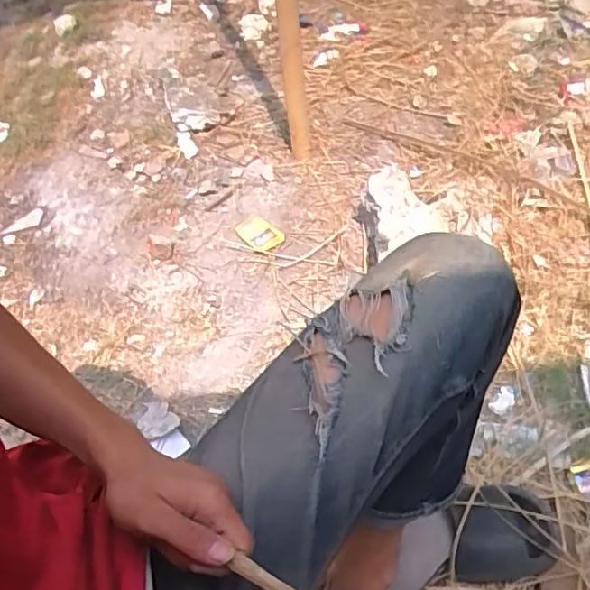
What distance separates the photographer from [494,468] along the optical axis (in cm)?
84.8

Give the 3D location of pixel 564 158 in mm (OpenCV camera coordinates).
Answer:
(586, -298, 1246)

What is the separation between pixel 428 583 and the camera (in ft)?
2.39

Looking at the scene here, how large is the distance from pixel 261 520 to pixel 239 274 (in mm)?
732

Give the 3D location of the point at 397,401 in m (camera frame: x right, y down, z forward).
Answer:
(0.081, 0.084, 0.451)

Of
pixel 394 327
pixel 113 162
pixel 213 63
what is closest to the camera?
pixel 394 327

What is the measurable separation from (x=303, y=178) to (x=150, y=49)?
70.7cm

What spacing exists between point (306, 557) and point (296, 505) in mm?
41

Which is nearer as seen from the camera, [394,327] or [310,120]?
[394,327]

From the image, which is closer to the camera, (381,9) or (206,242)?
(206,242)

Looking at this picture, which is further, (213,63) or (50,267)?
(213,63)

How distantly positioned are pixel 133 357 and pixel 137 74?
2.824ft

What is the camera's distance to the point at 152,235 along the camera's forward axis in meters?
1.18

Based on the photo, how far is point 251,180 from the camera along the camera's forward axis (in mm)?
1292

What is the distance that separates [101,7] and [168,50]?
1.043ft

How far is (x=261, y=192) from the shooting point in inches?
50.09

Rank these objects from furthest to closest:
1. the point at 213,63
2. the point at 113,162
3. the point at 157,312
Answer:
the point at 213,63, the point at 113,162, the point at 157,312

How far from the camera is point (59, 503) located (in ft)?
1.57

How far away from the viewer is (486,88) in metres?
1.42

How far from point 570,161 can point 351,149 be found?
18.77 inches

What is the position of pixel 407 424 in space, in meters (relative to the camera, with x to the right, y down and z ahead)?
(0.090, 0.104, 0.459)

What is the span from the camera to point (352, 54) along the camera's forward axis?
4.951 ft

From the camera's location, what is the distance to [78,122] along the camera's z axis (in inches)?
56.78
